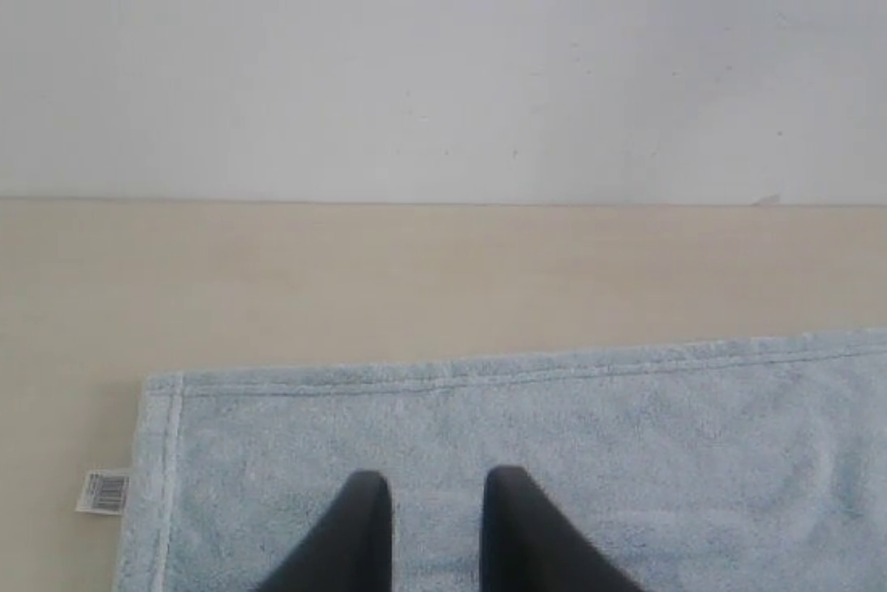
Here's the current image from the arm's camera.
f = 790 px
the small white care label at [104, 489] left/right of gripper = Left
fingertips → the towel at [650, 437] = 34.6 centimetres
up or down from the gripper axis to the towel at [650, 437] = Down
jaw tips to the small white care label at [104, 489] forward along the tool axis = 25.3 centimetres
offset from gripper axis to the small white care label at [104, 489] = Left by 17.0 centimetres, down by 13.5 centimetres
